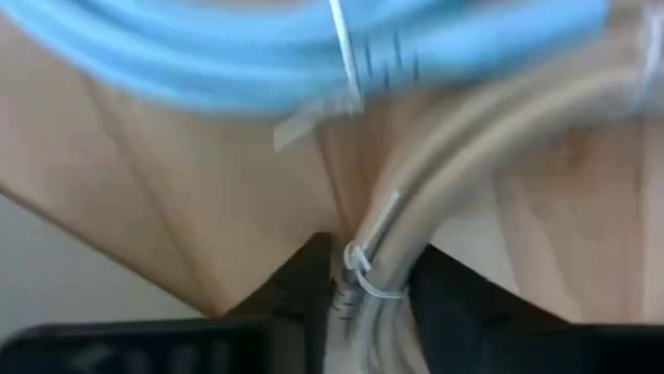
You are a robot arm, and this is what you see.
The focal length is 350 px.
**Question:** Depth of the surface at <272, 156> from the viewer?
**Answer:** about 9.2 centimetres

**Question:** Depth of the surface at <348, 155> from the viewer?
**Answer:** about 9.0 centimetres

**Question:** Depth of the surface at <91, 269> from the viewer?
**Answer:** about 12.1 centimetres

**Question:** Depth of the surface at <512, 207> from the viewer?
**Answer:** about 9.3 centimetres

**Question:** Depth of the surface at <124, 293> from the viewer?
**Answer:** about 12.5 centimetres

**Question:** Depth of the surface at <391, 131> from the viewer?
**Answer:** about 8.7 centimetres

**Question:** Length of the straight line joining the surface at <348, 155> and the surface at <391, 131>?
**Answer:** about 1.2 centimetres

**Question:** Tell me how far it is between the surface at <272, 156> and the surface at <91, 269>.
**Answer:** about 8.1 centimetres

